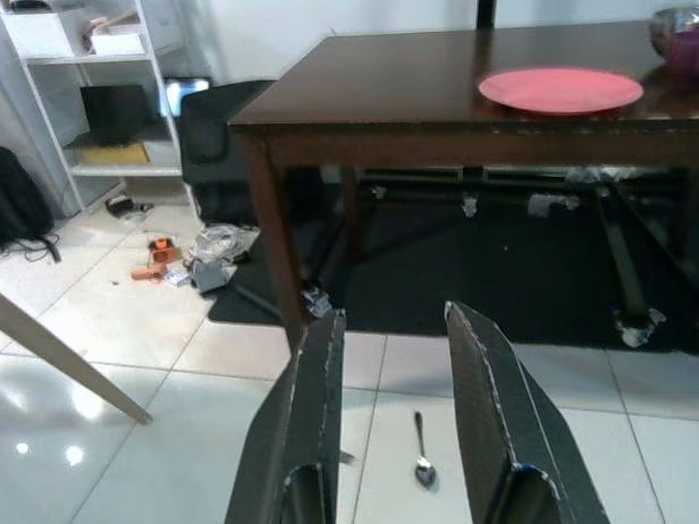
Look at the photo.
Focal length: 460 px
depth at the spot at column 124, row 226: 1710mm
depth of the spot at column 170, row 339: 1197mm
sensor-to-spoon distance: 879mm
